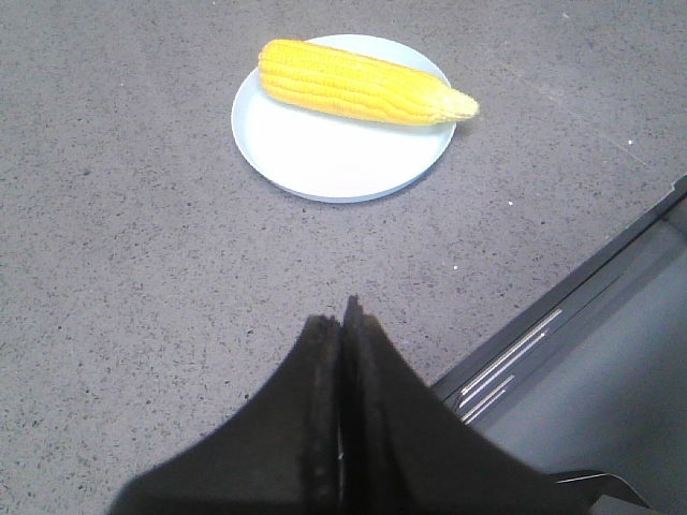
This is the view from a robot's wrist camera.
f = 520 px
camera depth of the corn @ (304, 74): 0.413 meters
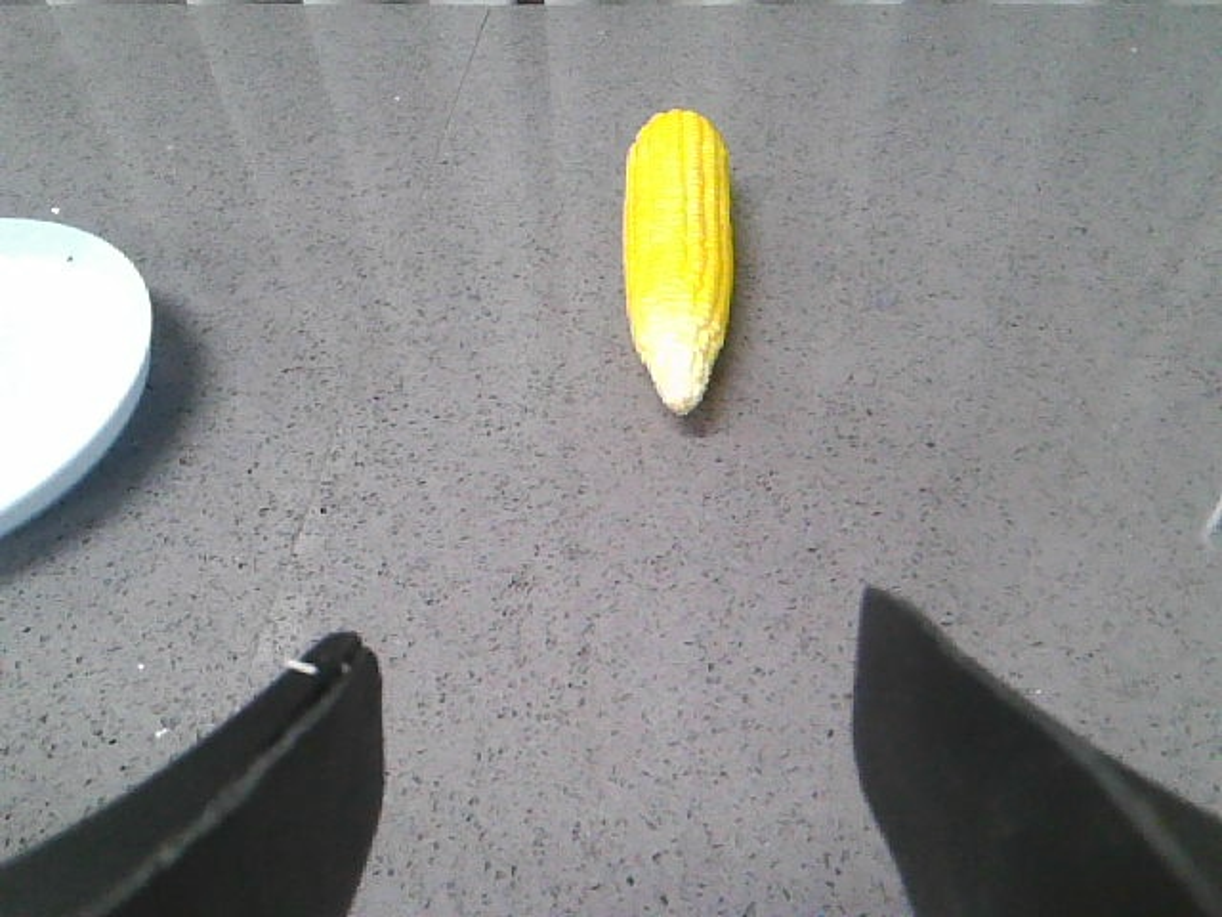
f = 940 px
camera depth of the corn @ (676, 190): 0.411 meters
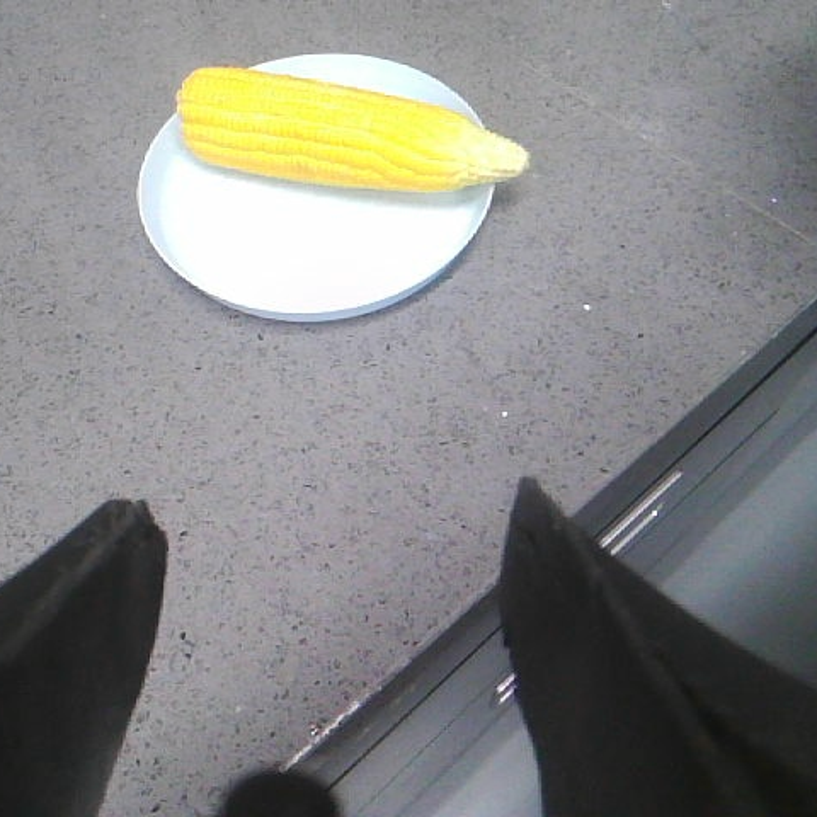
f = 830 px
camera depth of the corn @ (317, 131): 0.405 meters
